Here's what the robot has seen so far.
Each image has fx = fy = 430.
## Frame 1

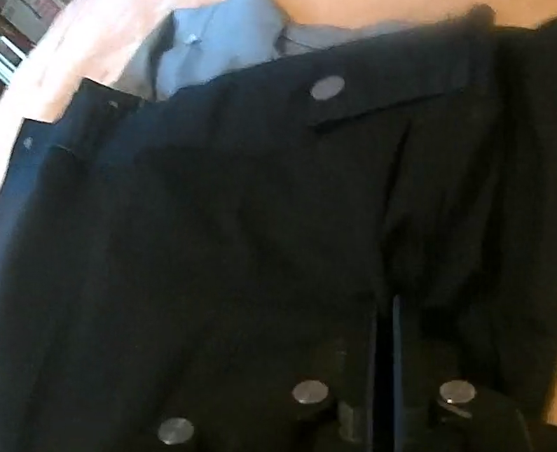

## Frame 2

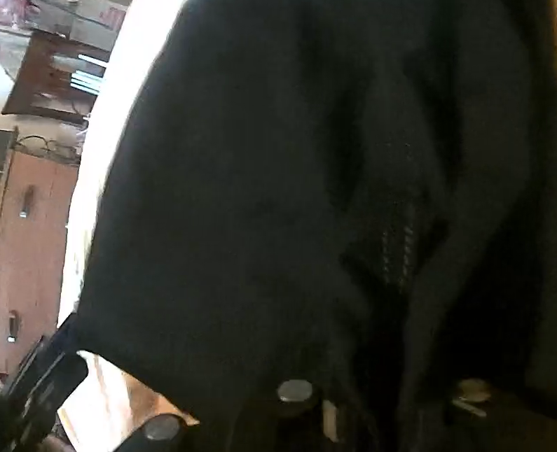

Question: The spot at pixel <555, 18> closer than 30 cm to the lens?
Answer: Yes

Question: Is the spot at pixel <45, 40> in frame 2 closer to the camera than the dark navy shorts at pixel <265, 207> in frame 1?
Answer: No

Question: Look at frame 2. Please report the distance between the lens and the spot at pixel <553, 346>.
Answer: 9.1 cm

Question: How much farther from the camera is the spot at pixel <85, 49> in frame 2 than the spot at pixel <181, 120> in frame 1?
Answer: 161.5 cm

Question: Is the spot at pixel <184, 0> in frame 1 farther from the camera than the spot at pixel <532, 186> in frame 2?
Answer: Yes

